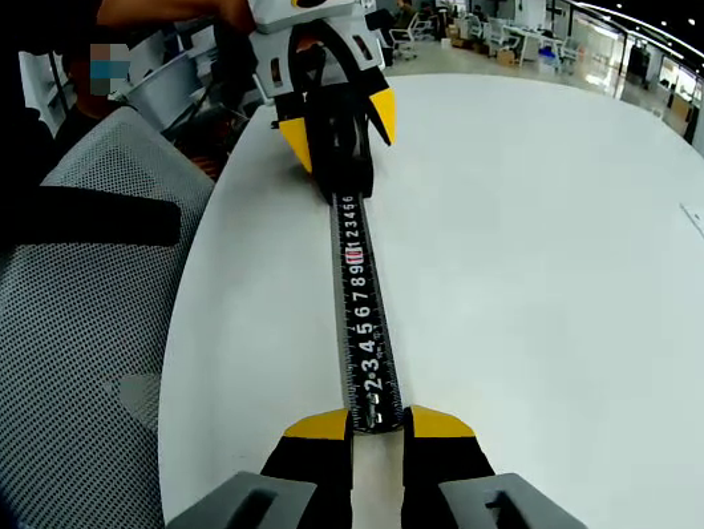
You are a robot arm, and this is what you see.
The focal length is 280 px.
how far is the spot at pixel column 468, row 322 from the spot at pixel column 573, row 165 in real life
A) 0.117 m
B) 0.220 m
B) 0.220 m
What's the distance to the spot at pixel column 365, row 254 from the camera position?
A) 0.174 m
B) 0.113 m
A) 0.174 m
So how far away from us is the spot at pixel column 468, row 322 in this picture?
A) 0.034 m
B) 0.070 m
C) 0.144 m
C) 0.144 m
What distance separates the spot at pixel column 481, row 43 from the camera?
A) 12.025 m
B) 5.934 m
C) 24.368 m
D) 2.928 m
D) 2.928 m
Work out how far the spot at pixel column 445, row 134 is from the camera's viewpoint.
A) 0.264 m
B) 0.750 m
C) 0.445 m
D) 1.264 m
A) 0.264 m
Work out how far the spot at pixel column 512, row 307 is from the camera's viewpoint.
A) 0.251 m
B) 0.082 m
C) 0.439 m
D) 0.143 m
D) 0.143 m
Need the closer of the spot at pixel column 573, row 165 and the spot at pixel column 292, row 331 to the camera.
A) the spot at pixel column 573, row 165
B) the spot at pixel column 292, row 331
B) the spot at pixel column 292, row 331
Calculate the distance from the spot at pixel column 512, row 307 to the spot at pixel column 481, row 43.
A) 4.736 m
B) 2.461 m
A) 4.736 m
